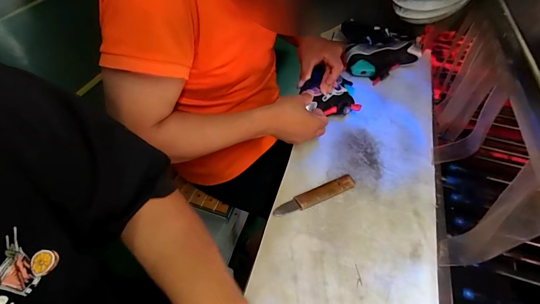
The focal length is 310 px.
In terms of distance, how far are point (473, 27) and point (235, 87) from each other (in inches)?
21.73

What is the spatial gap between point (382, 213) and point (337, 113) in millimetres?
254

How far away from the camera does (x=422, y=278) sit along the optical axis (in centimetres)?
47.3

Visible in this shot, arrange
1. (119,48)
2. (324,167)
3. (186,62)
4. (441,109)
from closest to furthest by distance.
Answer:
(119,48)
(186,62)
(324,167)
(441,109)

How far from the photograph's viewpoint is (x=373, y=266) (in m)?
0.480

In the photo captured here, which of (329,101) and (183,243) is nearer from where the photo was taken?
(183,243)

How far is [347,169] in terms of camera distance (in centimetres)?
61.0

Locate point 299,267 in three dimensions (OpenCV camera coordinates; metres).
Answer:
(0.045, 0.175, 0.472)

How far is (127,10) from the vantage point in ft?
1.374

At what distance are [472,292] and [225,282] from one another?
1.394 ft

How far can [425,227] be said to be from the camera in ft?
1.730

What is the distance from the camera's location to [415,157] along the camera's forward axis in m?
0.646

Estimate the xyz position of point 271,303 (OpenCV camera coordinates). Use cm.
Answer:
(0.1, 21.2, 43.5)

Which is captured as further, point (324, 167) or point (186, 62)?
point (324, 167)

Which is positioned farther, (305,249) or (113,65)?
(305,249)

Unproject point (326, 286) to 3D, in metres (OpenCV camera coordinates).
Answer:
(0.083, 0.197, 0.455)

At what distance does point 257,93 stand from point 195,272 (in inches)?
17.49

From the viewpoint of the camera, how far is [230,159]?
0.693 m

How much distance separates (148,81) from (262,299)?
1.166 ft

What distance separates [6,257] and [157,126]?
28.8 centimetres

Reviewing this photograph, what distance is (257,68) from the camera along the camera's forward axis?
62.2 cm

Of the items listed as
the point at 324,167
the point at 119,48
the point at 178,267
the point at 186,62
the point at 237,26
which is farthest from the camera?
the point at 324,167

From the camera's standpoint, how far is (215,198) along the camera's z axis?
81.6 centimetres
